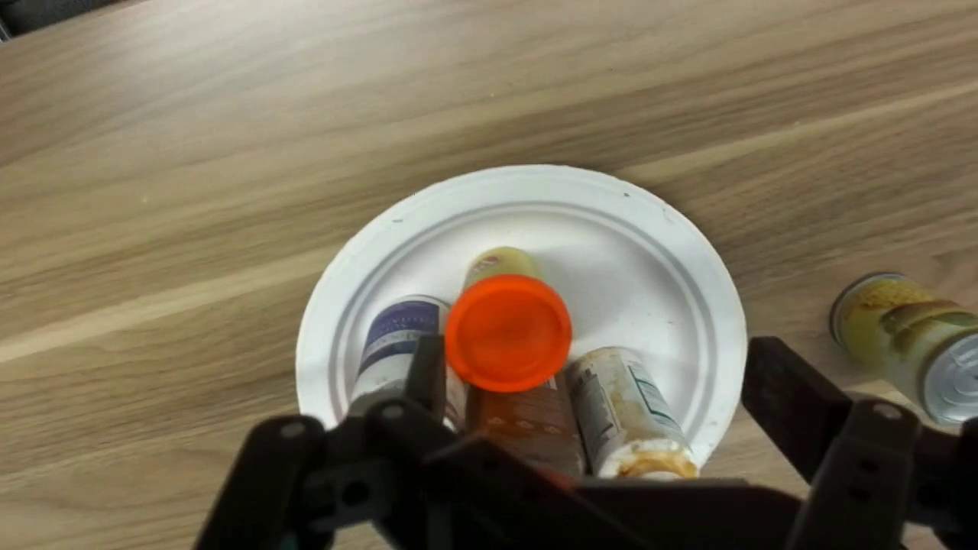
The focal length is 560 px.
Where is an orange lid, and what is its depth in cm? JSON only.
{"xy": [507, 329], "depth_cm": 22.3}
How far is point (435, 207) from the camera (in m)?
0.236
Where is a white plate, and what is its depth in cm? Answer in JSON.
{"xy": [636, 273], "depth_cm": 27.0}
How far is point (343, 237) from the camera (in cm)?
26.3
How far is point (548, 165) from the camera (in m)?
0.232
